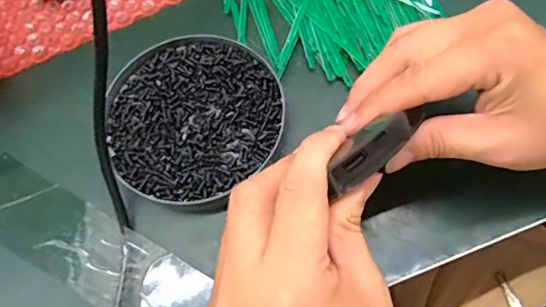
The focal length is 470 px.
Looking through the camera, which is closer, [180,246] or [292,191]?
[292,191]

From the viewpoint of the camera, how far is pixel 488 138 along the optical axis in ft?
0.733

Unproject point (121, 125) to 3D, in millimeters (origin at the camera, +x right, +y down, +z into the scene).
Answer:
(-94, -18, 308)

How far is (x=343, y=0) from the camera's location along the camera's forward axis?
34.3 cm

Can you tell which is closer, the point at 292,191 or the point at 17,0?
the point at 292,191

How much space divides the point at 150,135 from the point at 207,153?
0.037 m

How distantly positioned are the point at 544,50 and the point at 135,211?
24.3 centimetres

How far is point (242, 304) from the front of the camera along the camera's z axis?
7.38 inches

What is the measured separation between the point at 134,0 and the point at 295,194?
0.772 ft

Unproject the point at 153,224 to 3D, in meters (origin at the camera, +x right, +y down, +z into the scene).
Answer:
(-0.071, 0.042, 0.300)

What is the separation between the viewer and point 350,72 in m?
0.322

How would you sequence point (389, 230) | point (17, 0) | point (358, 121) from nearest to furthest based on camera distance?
point (358, 121) → point (389, 230) → point (17, 0)

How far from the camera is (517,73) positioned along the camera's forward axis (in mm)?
205

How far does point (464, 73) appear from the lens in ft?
0.698

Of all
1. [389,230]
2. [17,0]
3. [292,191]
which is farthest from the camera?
[17,0]

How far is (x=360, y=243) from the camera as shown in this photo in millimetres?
223

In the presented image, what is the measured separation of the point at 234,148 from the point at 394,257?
0.387 ft

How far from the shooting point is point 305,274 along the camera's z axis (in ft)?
0.593

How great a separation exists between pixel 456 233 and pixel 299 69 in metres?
0.151

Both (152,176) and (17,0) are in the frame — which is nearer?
(152,176)

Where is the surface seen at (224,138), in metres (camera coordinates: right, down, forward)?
(-0.030, -0.009, 0.301)

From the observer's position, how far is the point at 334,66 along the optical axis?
322 millimetres

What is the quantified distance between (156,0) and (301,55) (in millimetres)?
118
